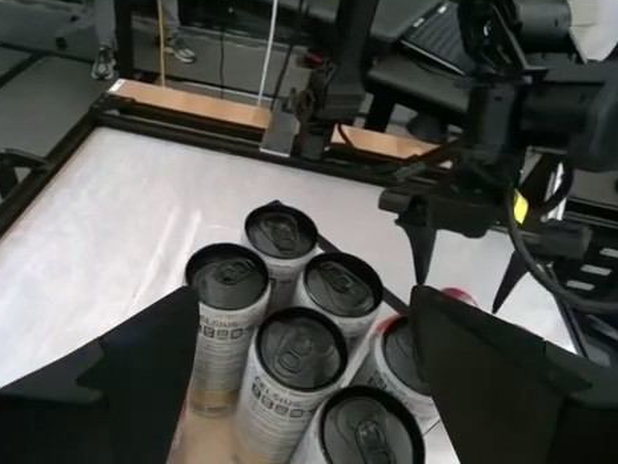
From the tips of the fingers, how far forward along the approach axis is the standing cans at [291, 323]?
Still 0.122 m.
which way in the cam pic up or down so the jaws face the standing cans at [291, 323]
Down, as the camera sees it.
